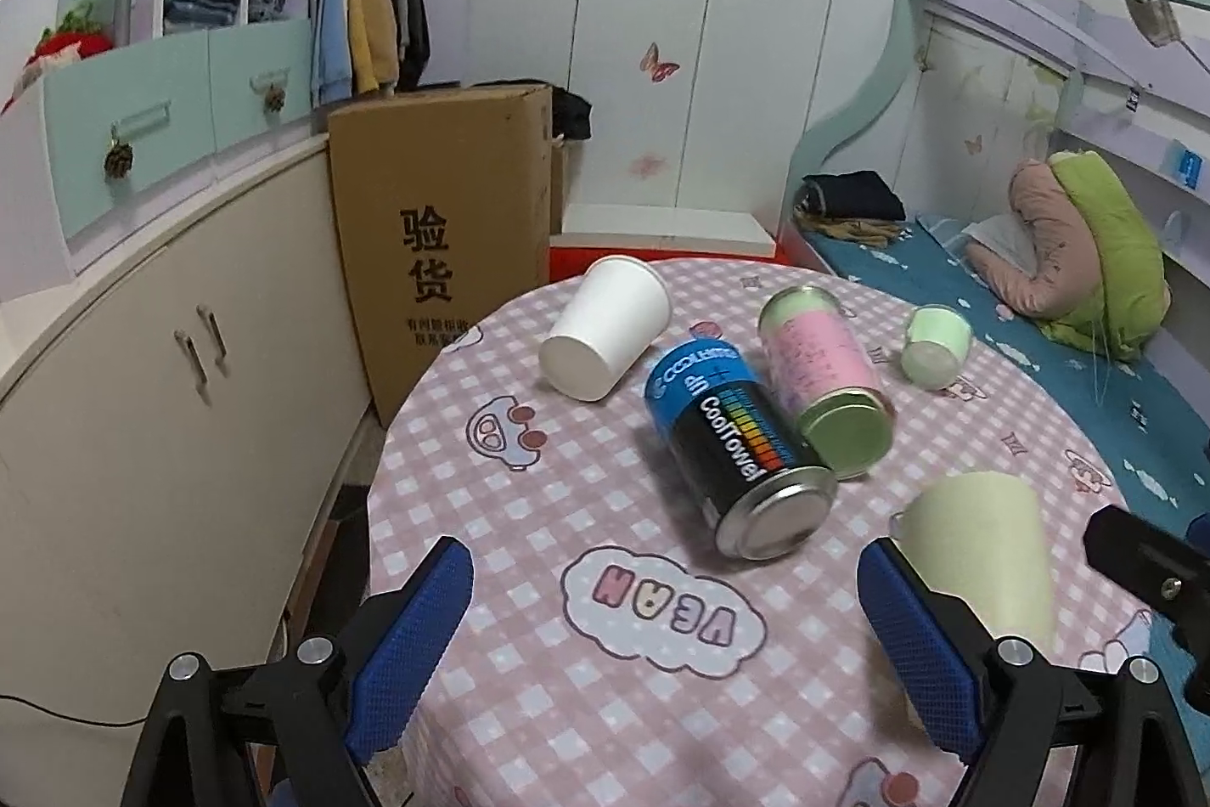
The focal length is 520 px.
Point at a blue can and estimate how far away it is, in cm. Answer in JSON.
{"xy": [765, 489], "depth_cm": 21.6}
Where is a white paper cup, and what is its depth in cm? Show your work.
Position in the image: (619, 309)
Opposite edges: (556, 387), (651, 268)
Size in pixels = sqrt((651 - 556)^2 + (387 - 268)^2) = 152 px
Physical size ≈ 10.5 cm
Distance = focal length * physical size / size in pixels = 520 * 10.5 / 152 = 35.9 cm
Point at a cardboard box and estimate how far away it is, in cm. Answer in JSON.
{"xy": [444, 175], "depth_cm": 89.0}
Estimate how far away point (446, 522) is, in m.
0.25
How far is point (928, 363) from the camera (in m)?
0.38
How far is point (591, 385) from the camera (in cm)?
33.0
